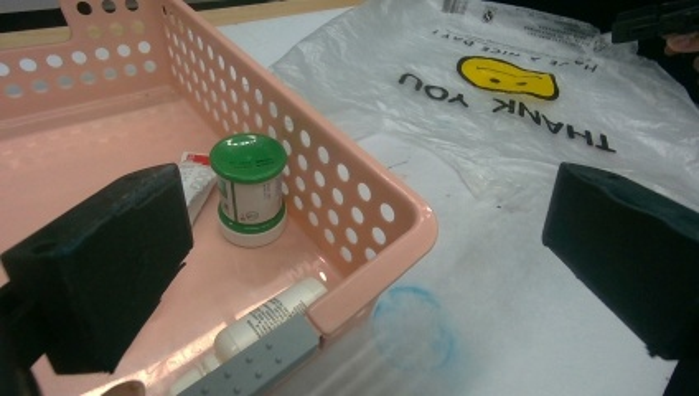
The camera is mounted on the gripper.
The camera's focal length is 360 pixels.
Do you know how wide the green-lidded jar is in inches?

1.2in

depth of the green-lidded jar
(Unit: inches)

7.4in

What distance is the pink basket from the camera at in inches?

11.5in

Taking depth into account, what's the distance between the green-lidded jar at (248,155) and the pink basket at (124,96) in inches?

7.0in

